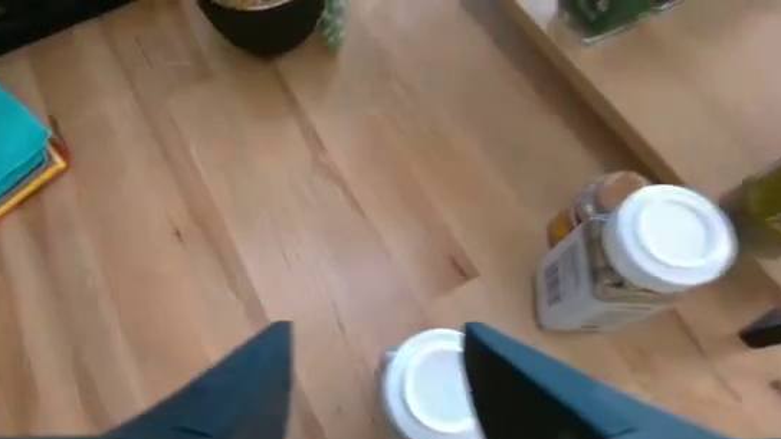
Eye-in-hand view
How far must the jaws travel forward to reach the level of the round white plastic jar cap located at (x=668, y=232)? approximately 8.3 cm
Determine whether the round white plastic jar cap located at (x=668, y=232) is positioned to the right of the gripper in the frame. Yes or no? yes
